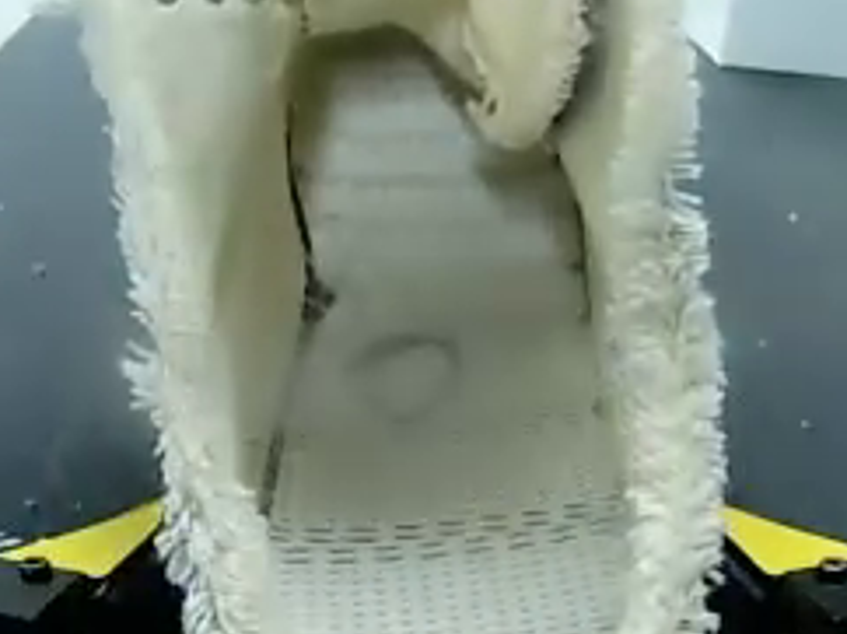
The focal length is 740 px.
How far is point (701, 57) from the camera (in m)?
0.344
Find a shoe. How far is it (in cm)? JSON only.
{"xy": [442, 446], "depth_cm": 12.1}
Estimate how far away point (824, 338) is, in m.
0.181
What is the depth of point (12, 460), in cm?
12.9
